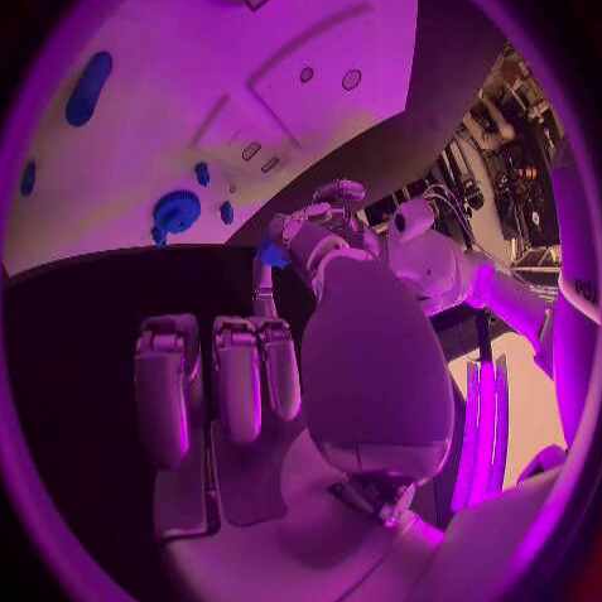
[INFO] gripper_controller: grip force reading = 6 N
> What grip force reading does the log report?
6 N
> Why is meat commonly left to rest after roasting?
Resting helps the meat retain its juices when it is carved.
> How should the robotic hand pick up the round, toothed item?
Grip it gently by opposite edges.
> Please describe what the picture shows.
A fisheye view under purple-tinted light shows a robotic hand in the foreground, a pale surface with several blue parts on it, and a cluttered area in the background.
> Of the point at (377, 134) and the point at (280, 121), which has the smaller depth?
The point at (280, 121).
> distance camera the point at (391, 167)
About 355 millimeters.
> How far away from the viewer does the blue gear near (177, 210) sit?
About 162 millimeters.
> Let me know the depth of the point at (258, 125).
About 130 millimeters.
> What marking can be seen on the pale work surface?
It bears dark outlines of small shapes.
